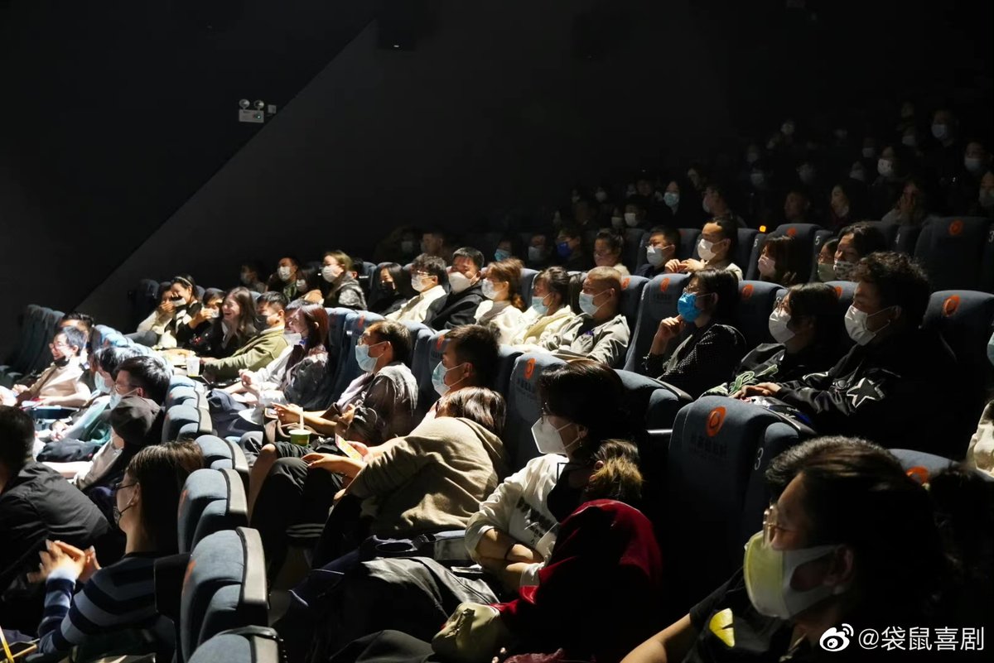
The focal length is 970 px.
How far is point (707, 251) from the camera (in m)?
4.480
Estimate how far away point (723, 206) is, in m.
5.830
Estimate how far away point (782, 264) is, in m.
3.773
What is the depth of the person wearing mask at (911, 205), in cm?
445.3
